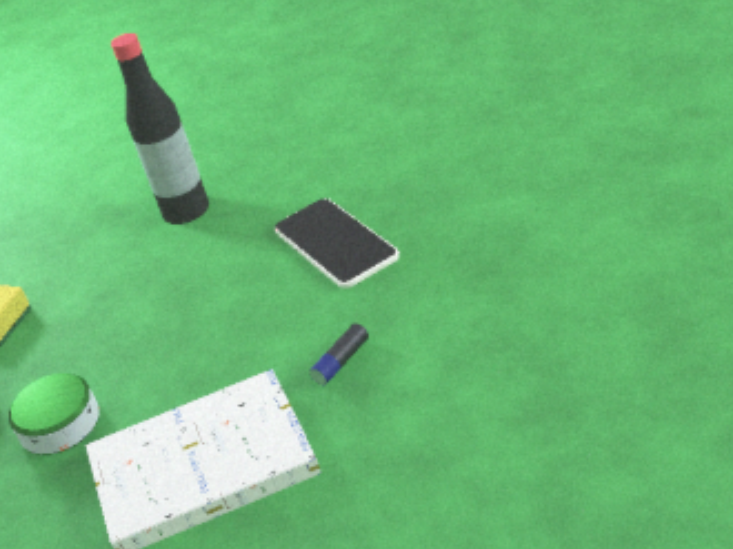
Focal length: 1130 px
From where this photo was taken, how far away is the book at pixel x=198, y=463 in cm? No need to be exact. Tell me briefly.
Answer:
Somewhere near 100 centimeters.
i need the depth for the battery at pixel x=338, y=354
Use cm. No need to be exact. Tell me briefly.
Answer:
108 centimeters, roughly.
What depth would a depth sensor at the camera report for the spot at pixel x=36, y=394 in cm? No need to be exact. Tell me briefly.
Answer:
Estimated at 109 centimeters.
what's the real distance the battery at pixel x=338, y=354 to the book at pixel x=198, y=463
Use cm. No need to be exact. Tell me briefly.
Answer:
About 17 centimeters, straight-line.
